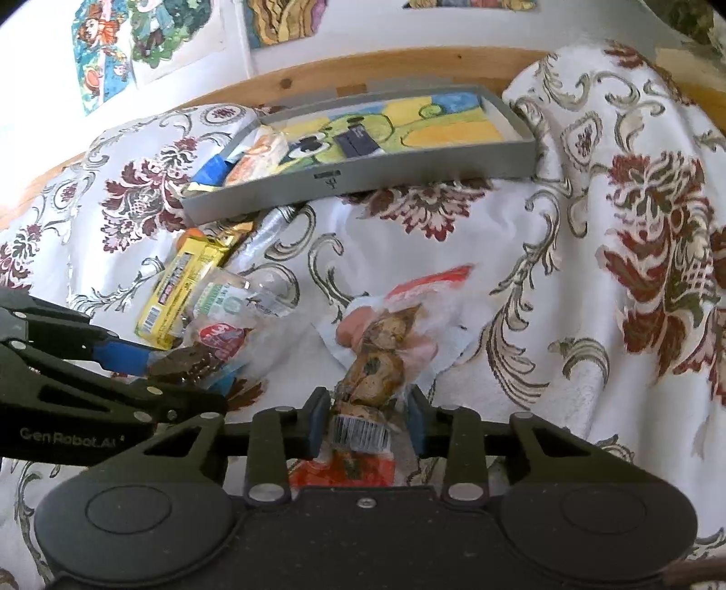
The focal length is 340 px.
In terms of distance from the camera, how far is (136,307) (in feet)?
0.906

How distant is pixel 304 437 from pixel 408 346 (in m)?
0.071

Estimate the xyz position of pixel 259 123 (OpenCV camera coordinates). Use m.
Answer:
(-0.172, -0.302, 0.461)

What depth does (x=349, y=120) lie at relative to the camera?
17.17 inches

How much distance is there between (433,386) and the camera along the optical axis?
0.584ft

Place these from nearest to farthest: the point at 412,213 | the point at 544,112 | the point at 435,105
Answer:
the point at 412,213, the point at 544,112, the point at 435,105

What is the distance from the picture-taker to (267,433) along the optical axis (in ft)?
0.262

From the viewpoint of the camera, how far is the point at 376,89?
458mm

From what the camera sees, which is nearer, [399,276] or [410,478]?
[410,478]

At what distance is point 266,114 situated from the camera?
18.91 inches

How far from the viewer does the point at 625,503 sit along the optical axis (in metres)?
0.041

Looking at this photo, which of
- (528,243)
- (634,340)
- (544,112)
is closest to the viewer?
(634,340)

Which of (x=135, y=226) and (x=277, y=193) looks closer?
(x=277, y=193)

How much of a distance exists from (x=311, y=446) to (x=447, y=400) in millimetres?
97

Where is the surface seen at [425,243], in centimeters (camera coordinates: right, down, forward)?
(4.3, -5.2, 24.8)

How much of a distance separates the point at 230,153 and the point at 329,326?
12.60 inches

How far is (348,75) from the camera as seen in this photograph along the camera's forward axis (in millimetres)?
448

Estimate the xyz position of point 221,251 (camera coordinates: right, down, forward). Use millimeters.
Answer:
(-124, -52, 265)

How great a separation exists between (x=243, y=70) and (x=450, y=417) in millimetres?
700

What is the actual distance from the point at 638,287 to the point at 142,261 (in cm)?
42.9

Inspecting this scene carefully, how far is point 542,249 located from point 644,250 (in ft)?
0.256

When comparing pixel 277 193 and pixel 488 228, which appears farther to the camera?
pixel 277 193

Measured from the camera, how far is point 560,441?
69 mm
